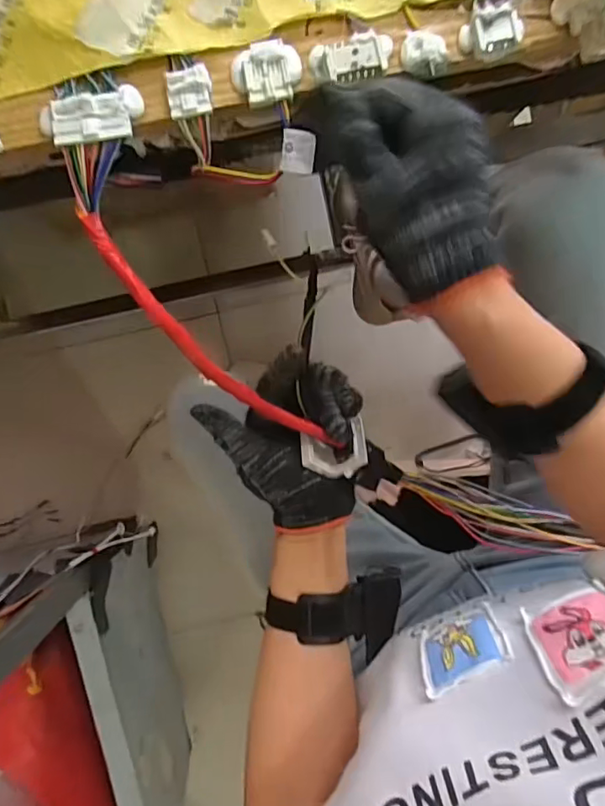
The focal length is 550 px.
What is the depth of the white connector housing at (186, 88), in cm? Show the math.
Endpoints: (189, 66), (189, 119)
True span ≈ 2.7 cm
Span in pixels = 119 − 66 = 53 px
Distance = focal length × true span / span in pixels = 550 × 2.7 / 53 = 28.0 cm
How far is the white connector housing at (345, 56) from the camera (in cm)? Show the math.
Endpoints: (308, 66), (393, 47)
True span ≈ 4.5 cm
Span in pixels = √((393 − 308)² + (66 − 47)²) = 87 px
Distance = focal length × true span / span in pixels = 550 × 4.5 / 87 = 28.4 cm
